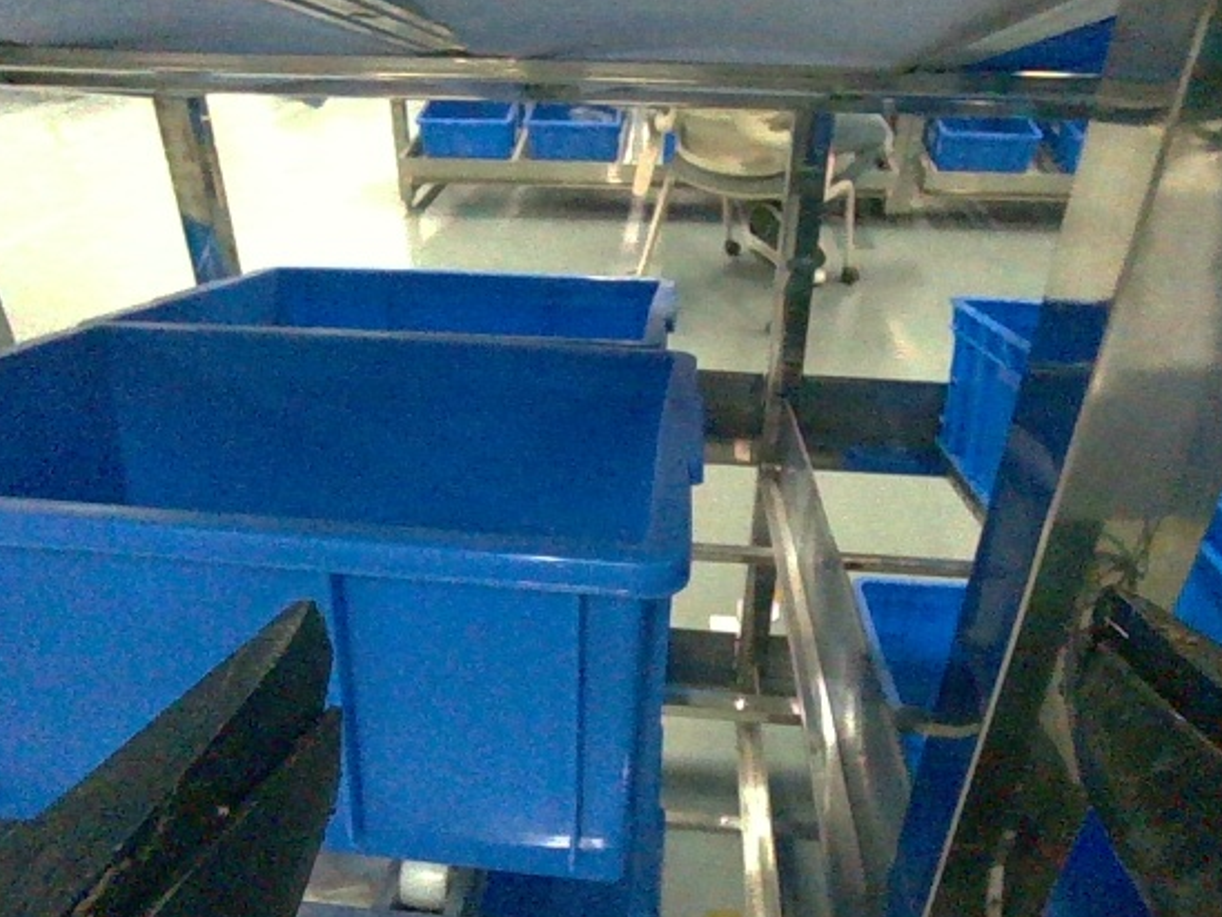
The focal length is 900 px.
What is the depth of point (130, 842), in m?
0.07
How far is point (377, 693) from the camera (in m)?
0.38
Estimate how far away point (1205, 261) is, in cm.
17.9
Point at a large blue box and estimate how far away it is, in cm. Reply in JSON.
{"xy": [435, 301], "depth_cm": 101.3}
